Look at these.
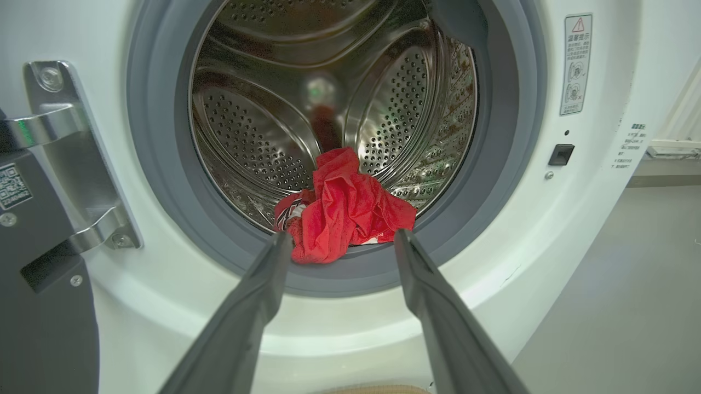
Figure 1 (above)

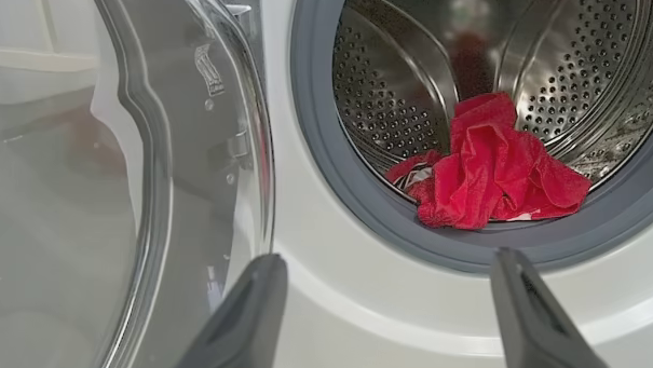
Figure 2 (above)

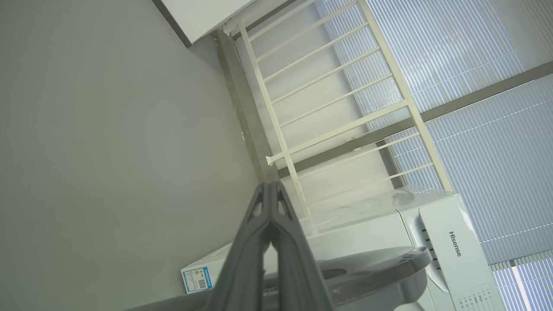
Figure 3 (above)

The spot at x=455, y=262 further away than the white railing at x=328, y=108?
No.
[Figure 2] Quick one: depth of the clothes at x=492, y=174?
47.6 cm.
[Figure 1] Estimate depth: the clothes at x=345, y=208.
33.7 cm.
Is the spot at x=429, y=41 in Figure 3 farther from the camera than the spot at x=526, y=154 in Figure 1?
Yes.
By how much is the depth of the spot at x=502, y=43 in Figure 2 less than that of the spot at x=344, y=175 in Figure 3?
59.0 cm.
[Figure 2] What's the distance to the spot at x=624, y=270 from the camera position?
40.9 cm.
